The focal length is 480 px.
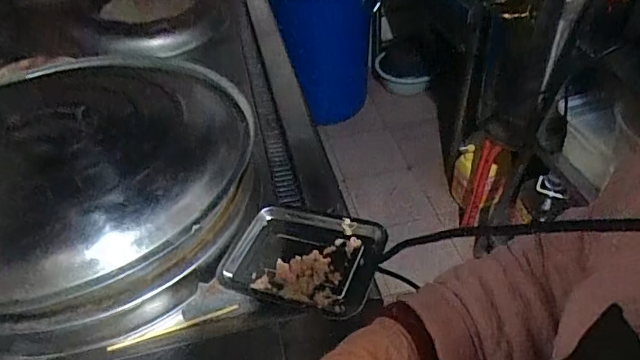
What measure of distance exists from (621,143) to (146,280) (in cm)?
124.8

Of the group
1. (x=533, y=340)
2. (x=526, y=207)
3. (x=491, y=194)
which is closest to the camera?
(x=533, y=340)

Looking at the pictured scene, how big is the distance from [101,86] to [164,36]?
1.906 feet

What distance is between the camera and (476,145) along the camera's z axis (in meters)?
1.904

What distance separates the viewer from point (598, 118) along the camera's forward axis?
1310 millimetres

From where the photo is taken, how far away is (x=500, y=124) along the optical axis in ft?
5.713

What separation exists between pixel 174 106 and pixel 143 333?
1.364 ft

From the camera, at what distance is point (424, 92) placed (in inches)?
112.46

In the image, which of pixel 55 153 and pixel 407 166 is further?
pixel 407 166

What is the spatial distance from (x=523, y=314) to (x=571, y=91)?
1.189 meters

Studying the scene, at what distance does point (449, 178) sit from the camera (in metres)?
2.253

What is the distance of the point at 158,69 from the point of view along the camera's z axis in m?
1.085

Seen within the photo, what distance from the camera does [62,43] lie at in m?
1.491

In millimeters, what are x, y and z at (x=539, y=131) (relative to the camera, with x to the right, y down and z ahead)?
(675, -149, 1450)

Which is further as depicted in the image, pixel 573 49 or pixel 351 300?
pixel 573 49

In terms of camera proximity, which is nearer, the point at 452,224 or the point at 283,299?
the point at 283,299

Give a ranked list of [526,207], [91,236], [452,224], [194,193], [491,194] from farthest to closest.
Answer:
1. [452,224]
2. [491,194]
3. [526,207]
4. [194,193]
5. [91,236]

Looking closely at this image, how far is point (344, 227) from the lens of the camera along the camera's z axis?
851mm

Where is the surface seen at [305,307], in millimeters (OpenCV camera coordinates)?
(-20, 192, 729)

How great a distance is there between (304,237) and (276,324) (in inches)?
7.36

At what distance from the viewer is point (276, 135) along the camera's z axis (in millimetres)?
1148

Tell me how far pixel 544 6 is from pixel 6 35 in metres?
1.535

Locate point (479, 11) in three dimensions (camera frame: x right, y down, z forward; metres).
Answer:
(0.501, -0.526, 1.483)
